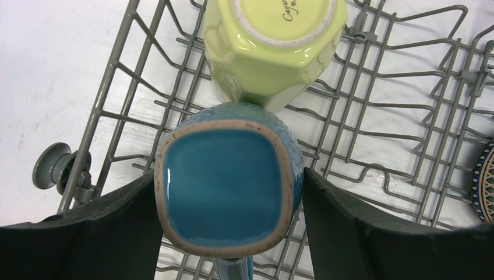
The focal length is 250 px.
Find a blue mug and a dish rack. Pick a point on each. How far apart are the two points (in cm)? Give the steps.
Blue mug: at (229, 167), depth ~ 9.3 cm
Dish rack: at (414, 189), depth ~ 24.3 cm
Difference across the image ~ 17.4 cm
Depth difference = 24.3 - 9.3 = 15.0 cm
Straight-line distance = sqrt(difference across the image**2 + depth difference**2) = sqrt(17.4**2 + 15.0**2) = 23.0 cm
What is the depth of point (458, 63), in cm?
24.6
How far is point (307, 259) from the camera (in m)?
0.24
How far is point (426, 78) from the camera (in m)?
0.24
